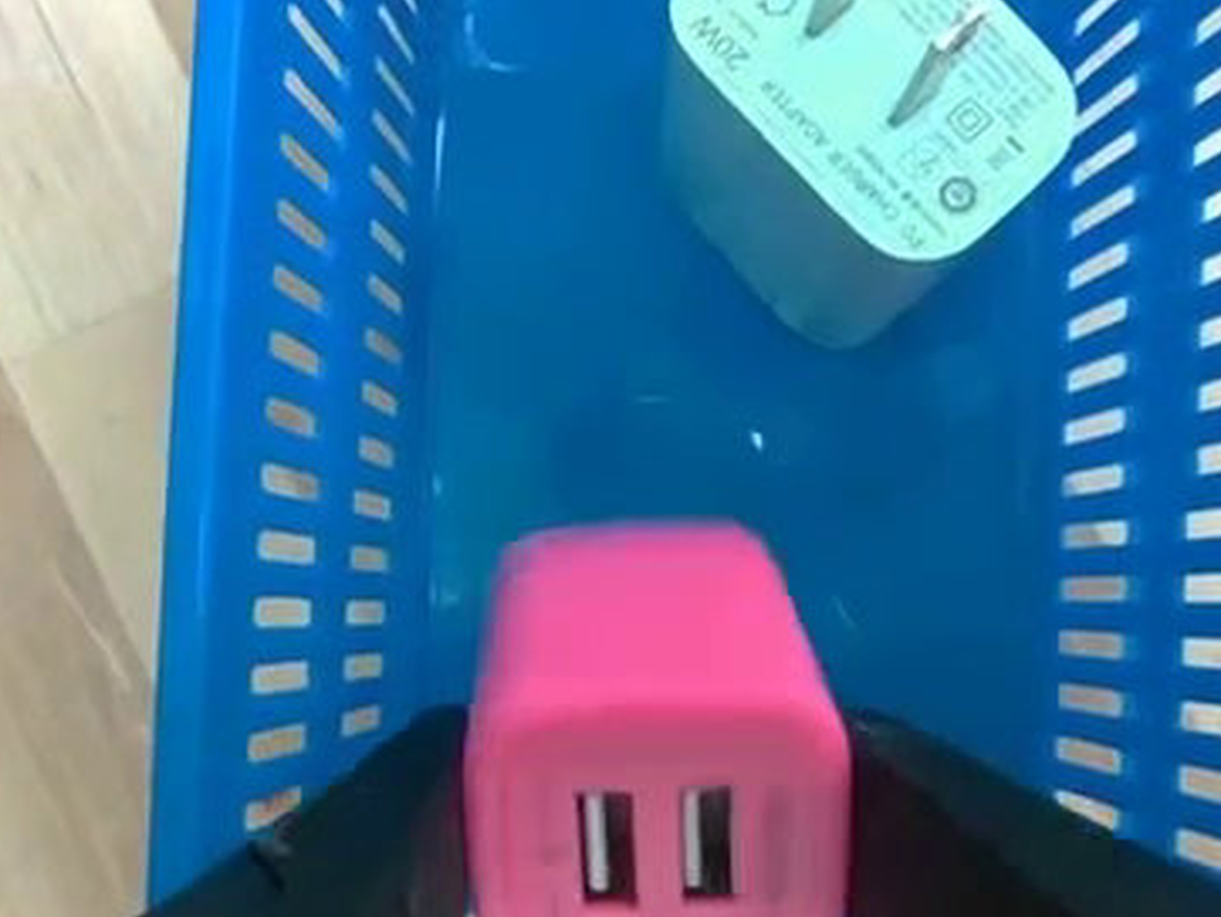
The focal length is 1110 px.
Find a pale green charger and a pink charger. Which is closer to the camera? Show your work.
Pale green charger: pixel (864, 143), depth ≈ 11.7 cm
Pink charger: pixel (654, 817), depth ≈ 9.0 cm
Compare the depths: 9.0 < 11.7
Answer: pink charger
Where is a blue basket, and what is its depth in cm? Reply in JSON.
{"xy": [251, 482], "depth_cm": 11.1}
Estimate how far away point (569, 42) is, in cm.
16.2
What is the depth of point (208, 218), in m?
0.104
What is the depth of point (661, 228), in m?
0.162
